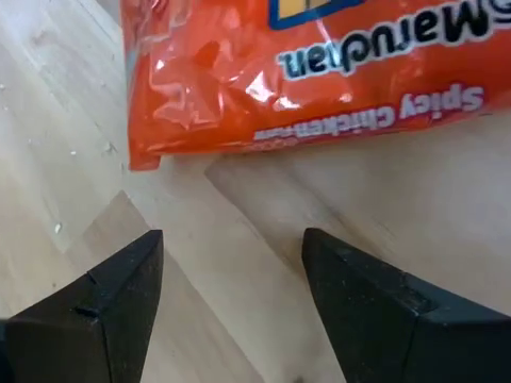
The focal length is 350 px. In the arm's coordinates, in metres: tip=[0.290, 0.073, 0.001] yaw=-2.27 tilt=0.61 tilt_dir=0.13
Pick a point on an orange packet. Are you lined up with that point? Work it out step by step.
Orange packet: at (262, 75)
Spot straight below the gripper: (250, 247)
Offset right in the image ≈ 0.012 m
Offset up in the image ≈ 0.049 m
Image right, in the arm's axes = (cos(yaw), sin(yaw)) = (cos(-2.27), sin(-2.27)) = (-0.644, -0.765)
Image up, in the arm's axes = (-sin(yaw), cos(yaw)) = (0.765, -0.644)
Move = offset right * image right + offset up * image up = 0.012 * (-0.644, -0.765) + 0.049 * (0.765, -0.644) = (0.030, -0.041) m
Goal = tip + move = (0.290, 0.073) + (0.030, -0.041) = (0.320, 0.032) m
Distance to move = sqrt(0.030^2 + (-0.041)^2) = 0.051 m
Lined up (within 0.02 m)? 0.051 >= 0.02, so no
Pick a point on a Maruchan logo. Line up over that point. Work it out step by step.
Maruchan logo: at (449, 25)
Spot straight below the gripper: (250, 247)
Offset right in the image ≈ 0.054 m
Offset up in the image ≈ 0.054 m
Image right, in the arm's axes = (cos(yaw), sin(yaw)) = (cos(-2.27), sin(-2.27)) = (-0.644, -0.765)
Image up, in the arm's axes = (-sin(yaw), cos(yaw)) = (0.765, -0.644)
Move = offset right * image right + offset up * image up = 0.054 * (-0.644, -0.765) + 0.054 * (0.765, -0.644) = (0.007, -0.076) m
Goal = tip + move = (0.290, 0.073) + (0.007, -0.076) = (0.297, -0.003) m
Distance to move = sqrt(0.007^2 + (-0.076)^2) = 0.076 m
Lined up before the move (within 0.02 m)? 0.076 >= 0.02, so no
